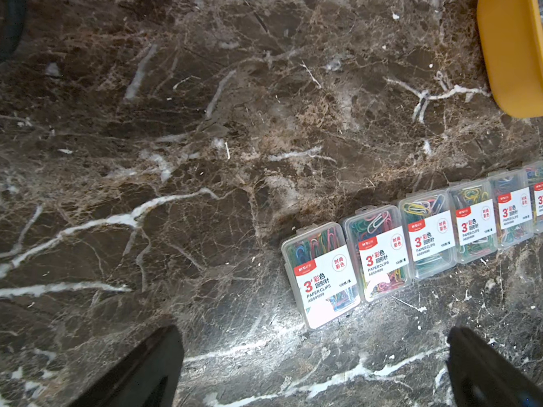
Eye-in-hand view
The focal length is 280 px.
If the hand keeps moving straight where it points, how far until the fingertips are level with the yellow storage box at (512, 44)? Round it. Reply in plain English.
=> Moving straight along its axis, the tool tip reaches the level of the yellow storage box at (512, 44) after 0.22m.
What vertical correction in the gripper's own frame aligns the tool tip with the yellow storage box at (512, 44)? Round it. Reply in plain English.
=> In the gripper frame, the vertical correction needed to align with the yellow storage box at (512, 44) is 0.08m up.
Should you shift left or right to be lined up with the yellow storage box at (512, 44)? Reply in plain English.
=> To reach the yellow storage box at (512, 44), the hand has to go right.
